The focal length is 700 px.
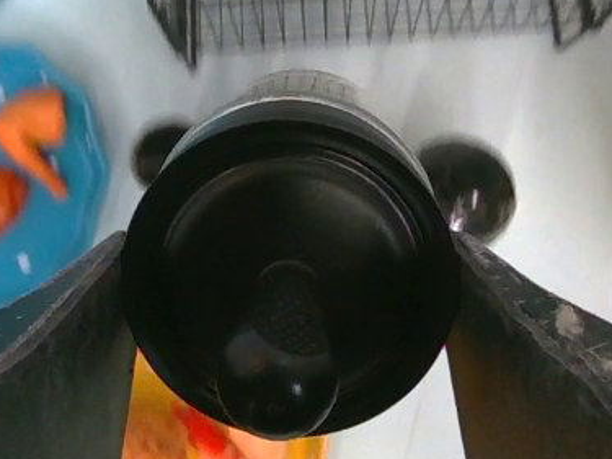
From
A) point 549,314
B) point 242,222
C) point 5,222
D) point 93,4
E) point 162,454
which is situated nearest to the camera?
point 549,314

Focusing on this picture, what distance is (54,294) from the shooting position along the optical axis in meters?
0.105

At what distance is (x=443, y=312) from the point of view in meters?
0.131

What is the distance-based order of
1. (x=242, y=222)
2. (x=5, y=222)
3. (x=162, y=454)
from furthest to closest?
(x=5, y=222)
(x=162, y=454)
(x=242, y=222)

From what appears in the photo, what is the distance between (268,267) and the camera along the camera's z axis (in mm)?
120

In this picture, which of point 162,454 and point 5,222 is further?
point 5,222

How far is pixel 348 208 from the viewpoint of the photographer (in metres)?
0.124

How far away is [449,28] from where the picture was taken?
1.524 ft

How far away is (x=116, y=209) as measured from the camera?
17.97 inches

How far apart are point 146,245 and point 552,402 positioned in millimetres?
74

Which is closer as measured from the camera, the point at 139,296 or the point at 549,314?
the point at 549,314

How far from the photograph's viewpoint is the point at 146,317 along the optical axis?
12.9cm

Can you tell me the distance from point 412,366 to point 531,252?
336 millimetres

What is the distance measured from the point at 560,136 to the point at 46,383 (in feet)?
1.391

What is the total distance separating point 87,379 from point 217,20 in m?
0.402

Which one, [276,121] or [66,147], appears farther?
[66,147]

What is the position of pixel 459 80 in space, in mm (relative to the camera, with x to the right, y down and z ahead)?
(102, -99, 461)

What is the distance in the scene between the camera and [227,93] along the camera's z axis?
464mm

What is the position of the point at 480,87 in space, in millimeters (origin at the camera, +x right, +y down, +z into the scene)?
(115, -94, 460)

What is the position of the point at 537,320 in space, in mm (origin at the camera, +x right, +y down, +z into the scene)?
(31, 12, 97)

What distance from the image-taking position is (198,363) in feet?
0.429

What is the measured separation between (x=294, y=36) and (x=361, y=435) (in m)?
0.260

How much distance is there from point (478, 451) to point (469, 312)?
0.074 feet
